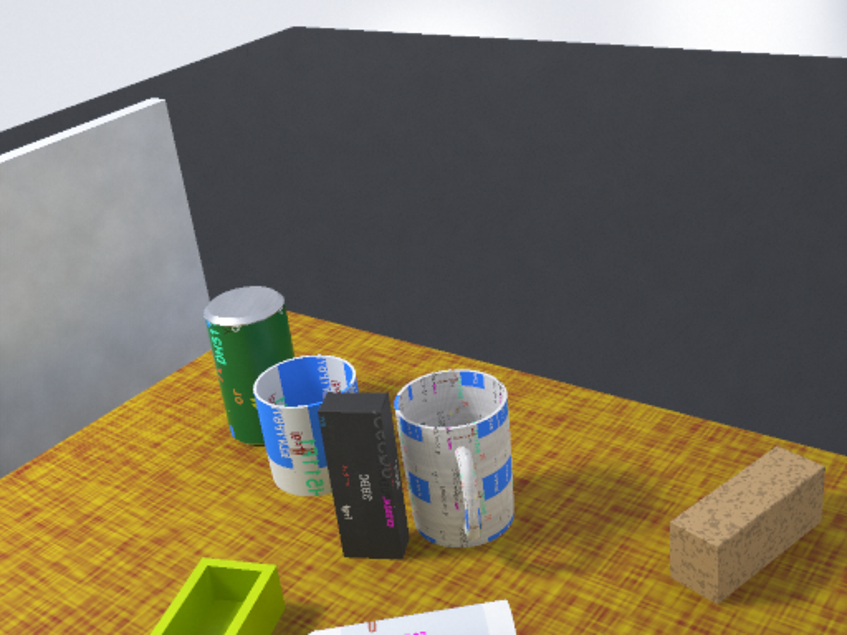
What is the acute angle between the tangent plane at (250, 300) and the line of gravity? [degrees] around 90 deg
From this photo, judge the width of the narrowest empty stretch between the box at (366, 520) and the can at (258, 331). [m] around 0.147 m
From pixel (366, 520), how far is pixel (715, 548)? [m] around 0.235 m
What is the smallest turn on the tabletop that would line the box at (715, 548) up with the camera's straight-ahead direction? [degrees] around 54 deg
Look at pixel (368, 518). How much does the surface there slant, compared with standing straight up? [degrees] around 0 deg
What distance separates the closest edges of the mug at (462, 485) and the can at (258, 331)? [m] around 0.148 m
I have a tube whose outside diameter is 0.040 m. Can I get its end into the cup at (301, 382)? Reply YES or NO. YES
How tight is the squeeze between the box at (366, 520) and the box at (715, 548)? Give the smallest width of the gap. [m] around 0.184 m
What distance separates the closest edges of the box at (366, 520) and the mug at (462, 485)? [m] around 0.006 m
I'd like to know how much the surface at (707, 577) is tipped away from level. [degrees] around 90 deg
